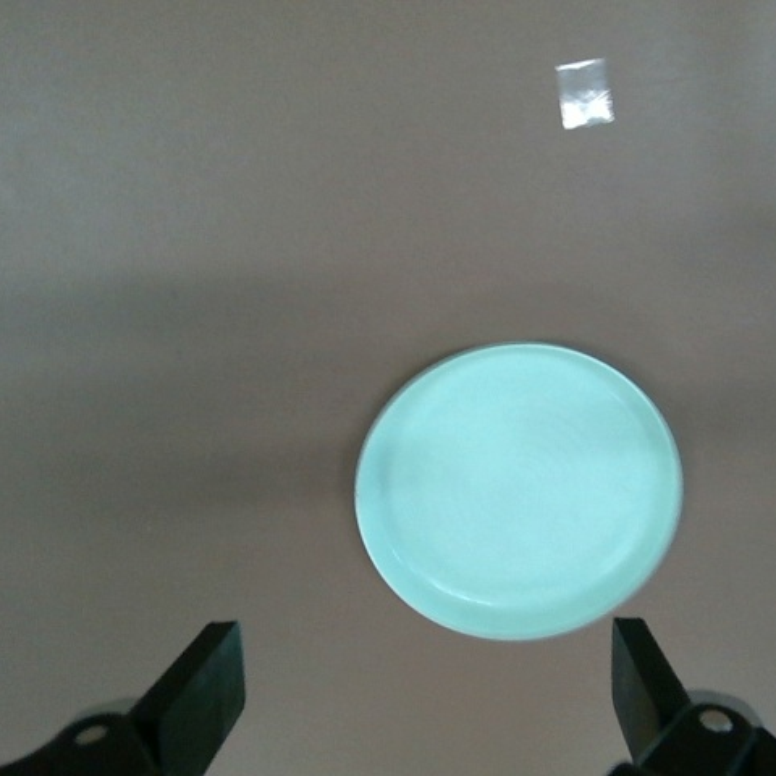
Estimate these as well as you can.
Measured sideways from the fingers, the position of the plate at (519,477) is 4.0 centimetres to the right.
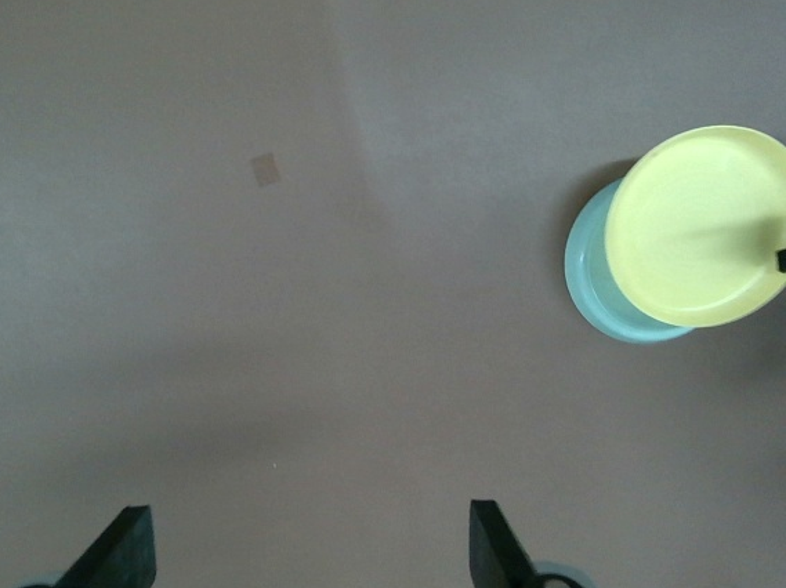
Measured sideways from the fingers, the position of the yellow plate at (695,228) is 30.9 centimetres to the right.
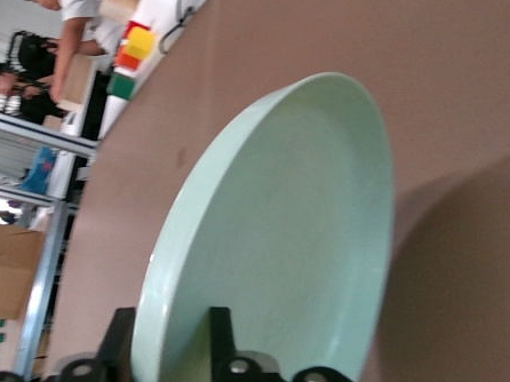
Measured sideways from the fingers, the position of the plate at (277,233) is 4.3 centimetres to the right.
